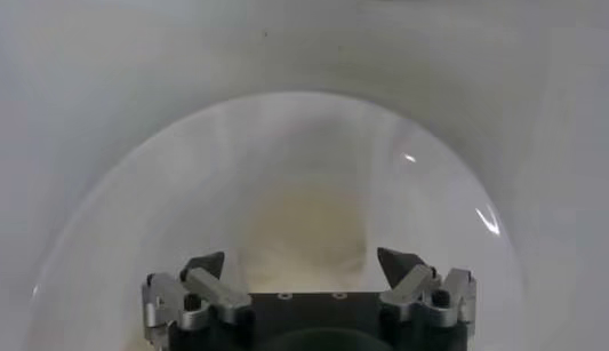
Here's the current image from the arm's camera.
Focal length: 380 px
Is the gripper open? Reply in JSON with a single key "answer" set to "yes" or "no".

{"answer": "yes"}

How far are the surface at column 49, row 122 and the surface at column 403, row 245 from each other (cm)? A rough figure will do. Format: JSON

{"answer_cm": 24}

Straight-line distance, the surface at column 313, row 101 to the point located at column 304, row 223 (cm)? A rough figure will do. Format: JSON

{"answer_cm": 8}

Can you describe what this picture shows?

A black and silver robot gripper is held open over a pale, round, glossy surface with a blurry cream-coloured patch on it, against a light grey background.

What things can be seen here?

A two-fingered gripper, a pale round glossy object, a blurry cream-coloured patch and a light grey surface.

Depth of the point located at column 304, row 223 from the viewer (cm)? A rough figure will do. Format: JSON

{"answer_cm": 25}

Distance of the surface at column 513, row 41 from the lens (cm)? A rough figure will do. Format: JSON

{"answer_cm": 29}

